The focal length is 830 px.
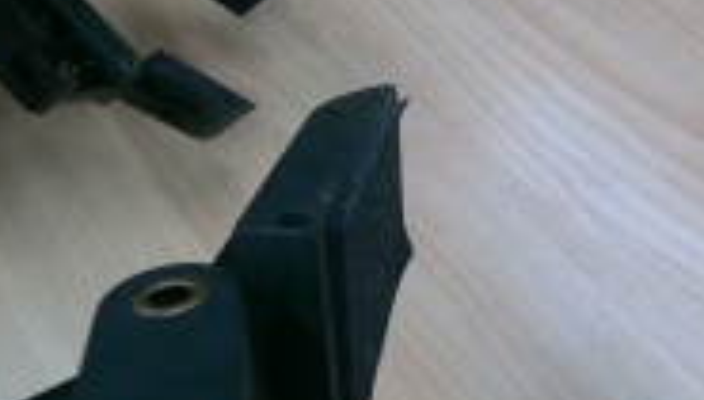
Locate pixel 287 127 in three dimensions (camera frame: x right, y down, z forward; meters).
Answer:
(-0.024, -0.028, 0.329)

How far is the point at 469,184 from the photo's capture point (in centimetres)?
30.0

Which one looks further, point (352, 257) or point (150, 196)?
point (150, 196)

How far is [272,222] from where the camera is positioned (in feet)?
0.25

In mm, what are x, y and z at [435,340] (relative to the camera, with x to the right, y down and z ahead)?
(28, 45, 271)

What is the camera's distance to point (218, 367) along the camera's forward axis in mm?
65

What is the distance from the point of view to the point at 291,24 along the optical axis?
36.0cm

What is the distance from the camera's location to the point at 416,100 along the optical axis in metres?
0.33

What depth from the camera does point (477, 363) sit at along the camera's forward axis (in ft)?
0.87

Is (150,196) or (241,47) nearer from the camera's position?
(150,196)

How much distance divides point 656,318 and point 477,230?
68 mm

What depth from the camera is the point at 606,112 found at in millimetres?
305

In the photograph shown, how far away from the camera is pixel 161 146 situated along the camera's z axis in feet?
1.10

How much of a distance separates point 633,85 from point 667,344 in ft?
0.35

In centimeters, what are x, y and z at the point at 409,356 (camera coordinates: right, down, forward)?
(1.9, 4.9, 27.0)

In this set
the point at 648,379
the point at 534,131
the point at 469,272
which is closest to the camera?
the point at 648,379

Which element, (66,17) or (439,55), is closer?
(66,17)

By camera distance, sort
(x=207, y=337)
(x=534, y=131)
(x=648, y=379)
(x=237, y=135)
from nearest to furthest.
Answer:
(x=207, y=337), (x=648, y=379), (x=534, y=131), (x=237, y=135)

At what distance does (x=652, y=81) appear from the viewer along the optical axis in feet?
1.01

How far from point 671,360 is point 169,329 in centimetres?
21.7

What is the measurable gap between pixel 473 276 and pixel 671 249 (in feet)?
0.22

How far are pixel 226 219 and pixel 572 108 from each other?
134 millimetres

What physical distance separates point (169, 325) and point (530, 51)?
281 mm
